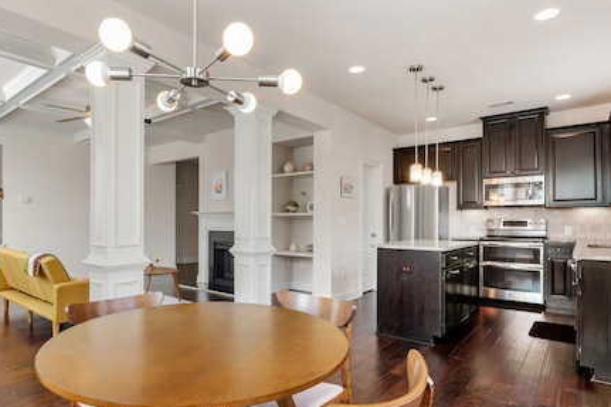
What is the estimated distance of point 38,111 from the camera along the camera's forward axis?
5.15 m

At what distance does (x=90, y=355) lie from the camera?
1.19 m

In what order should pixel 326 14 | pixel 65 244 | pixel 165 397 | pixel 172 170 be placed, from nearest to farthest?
pixel 165 397 → pixel 326 14 → pixel 65 244 → pixel 172 170

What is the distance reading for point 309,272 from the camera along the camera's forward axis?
6.29m

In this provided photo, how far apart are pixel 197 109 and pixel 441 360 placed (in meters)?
4.16

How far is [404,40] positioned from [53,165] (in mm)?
6120

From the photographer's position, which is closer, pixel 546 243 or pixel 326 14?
pixel 326 14

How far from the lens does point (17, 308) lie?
15.1 ft

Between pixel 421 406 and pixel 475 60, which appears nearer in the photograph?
pixel 421 406

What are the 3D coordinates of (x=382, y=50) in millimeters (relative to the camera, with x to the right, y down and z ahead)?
(670, -1384, 3726)

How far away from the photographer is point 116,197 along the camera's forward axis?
2.79m

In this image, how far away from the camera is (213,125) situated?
6255 mm

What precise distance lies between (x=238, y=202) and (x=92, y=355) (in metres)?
2.99

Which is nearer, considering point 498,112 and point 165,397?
point 165,397

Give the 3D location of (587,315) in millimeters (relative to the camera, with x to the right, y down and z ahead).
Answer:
(2045, 833, 3069)

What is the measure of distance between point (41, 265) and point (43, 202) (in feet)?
12.1

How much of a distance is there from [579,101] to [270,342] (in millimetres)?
5779

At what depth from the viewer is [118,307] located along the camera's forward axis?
6.40 feet

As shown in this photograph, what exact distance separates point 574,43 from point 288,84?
313cm

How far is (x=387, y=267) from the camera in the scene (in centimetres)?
404

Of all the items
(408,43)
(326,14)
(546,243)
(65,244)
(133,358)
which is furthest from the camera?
(65,244)

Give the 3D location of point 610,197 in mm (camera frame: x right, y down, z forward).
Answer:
(3726, -50, 5275)

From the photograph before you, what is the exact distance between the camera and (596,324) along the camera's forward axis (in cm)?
303
